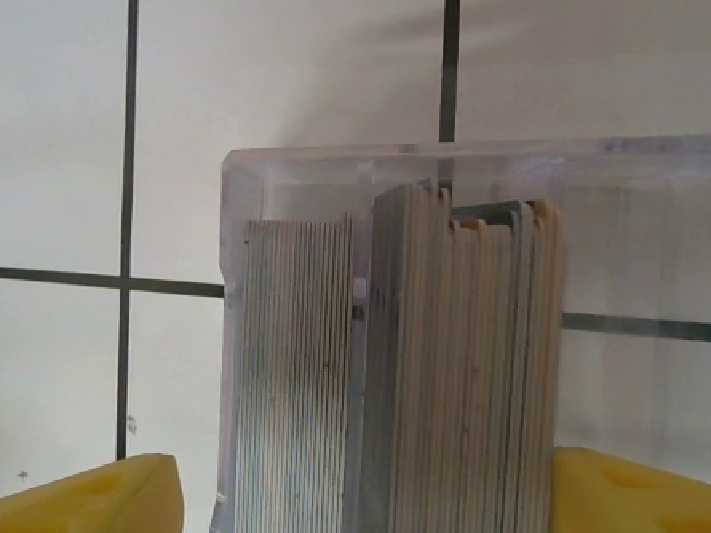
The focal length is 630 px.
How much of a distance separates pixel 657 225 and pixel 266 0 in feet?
0.39

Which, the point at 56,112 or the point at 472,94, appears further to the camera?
the point at 56,112

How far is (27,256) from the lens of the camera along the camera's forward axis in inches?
8.26

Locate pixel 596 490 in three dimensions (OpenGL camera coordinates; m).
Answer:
(0.029, -0.027, -0.076)

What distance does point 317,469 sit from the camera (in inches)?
4.39

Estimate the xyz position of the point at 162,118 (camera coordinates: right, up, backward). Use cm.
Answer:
(-5.8, 4.5, -18.8)

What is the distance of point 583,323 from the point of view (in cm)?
14.9

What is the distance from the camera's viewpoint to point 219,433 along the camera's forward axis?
0.19 metres

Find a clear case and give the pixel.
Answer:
[697,260]

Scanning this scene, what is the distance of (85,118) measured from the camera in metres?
0.20

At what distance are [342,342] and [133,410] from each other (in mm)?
115

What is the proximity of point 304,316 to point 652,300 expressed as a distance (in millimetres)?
83

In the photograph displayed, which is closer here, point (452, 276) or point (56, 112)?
point (452, 276)

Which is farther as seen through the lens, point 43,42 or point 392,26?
point 43,42

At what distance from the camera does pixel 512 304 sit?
0.292ft

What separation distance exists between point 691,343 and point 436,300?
0.269 ft

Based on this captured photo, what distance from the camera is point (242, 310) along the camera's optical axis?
0.375ft

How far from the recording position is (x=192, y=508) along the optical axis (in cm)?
18.9
